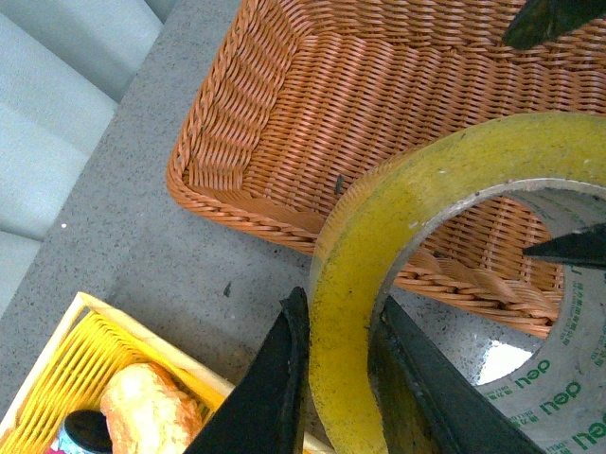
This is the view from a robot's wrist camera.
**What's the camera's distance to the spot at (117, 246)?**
35.0 cm

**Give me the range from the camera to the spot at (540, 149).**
8.2 cm

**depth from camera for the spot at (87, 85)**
37.3 cm

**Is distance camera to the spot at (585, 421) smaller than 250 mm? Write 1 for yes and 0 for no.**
1

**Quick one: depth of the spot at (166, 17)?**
44.1 cm

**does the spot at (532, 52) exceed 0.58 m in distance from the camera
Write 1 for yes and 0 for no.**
0

